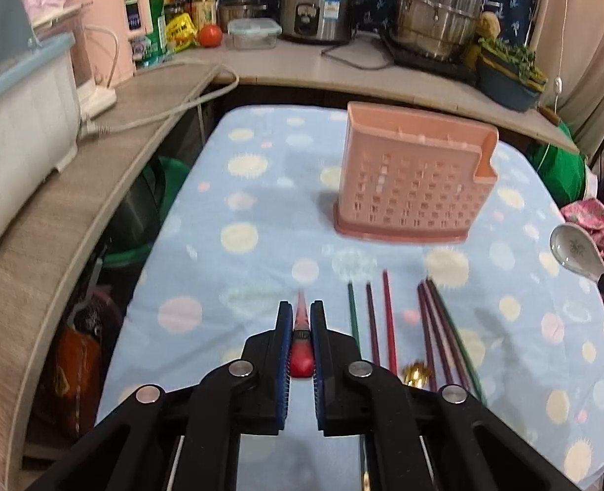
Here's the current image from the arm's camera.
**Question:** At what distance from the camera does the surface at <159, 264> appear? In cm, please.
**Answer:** 32.9 cm

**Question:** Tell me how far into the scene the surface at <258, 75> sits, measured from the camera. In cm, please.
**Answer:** 59.8 cm

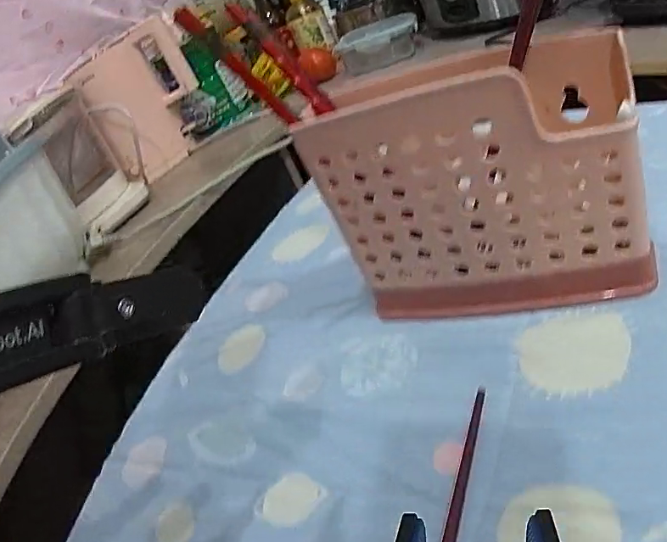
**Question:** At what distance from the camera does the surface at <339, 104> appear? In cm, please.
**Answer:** 33.6 cm

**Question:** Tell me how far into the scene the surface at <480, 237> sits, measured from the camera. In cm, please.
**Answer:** 28.5 cm

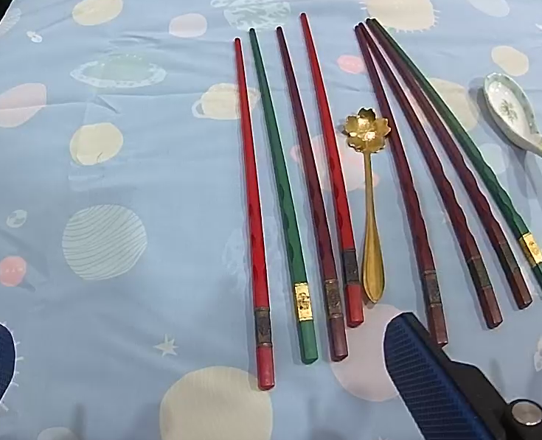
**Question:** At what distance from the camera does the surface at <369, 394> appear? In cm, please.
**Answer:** 20.3 cm

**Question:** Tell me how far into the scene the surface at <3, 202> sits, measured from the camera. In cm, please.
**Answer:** 24.7 cm

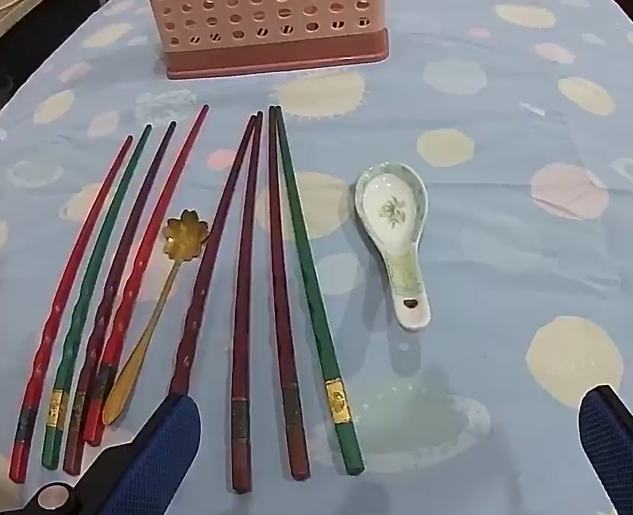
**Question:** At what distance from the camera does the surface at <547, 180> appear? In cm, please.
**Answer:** 24.7 cm

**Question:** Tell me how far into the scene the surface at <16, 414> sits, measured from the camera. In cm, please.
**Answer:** 20.2 cm

